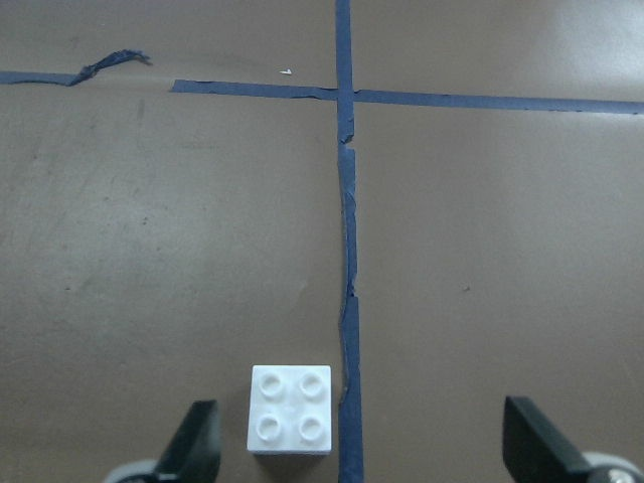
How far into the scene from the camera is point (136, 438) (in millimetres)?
191

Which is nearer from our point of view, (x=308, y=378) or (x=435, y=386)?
(x=308, y=378)

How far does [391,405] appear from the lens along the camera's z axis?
20.4cm

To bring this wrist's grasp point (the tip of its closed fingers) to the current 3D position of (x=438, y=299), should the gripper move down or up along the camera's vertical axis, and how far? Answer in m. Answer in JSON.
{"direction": "up", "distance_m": 0.029}

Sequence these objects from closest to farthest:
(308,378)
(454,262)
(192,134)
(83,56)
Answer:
(308,378) → (454,262) → (192,134) → (83,56)

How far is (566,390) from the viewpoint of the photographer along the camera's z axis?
0.694ft

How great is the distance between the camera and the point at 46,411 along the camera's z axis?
194 mm

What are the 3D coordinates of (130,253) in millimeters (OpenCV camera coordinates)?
(-95, 6, 229)

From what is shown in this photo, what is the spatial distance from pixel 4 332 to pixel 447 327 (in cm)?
20.1

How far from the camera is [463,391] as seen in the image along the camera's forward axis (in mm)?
209

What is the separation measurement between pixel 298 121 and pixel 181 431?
0.635 feet

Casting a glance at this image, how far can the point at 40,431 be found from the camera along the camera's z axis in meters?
0.190

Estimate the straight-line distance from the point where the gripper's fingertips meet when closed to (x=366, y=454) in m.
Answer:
0.046

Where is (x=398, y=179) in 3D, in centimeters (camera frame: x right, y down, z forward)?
(4.2, -3.4, 26.0)

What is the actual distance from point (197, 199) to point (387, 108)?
4.96 inches

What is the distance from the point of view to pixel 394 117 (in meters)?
0.281

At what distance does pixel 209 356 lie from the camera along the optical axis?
0.209 m

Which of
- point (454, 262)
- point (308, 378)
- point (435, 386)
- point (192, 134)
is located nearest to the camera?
point (308, 378)

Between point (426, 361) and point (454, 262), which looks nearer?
point (426, 361)

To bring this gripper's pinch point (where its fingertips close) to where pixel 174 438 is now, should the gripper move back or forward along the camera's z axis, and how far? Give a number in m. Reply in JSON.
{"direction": "back", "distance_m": 0.038}

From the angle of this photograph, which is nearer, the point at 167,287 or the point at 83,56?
the point at 167,287

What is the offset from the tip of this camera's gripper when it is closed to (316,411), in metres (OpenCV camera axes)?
(-0.015, 0.007, 0.019)

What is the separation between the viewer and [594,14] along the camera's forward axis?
1.107 feet

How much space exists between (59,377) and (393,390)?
0.145 meters

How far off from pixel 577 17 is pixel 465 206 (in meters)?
0.195

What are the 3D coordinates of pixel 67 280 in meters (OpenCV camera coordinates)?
(-0.121, 0.018, 0.221)

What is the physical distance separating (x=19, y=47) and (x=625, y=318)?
377 millimetres
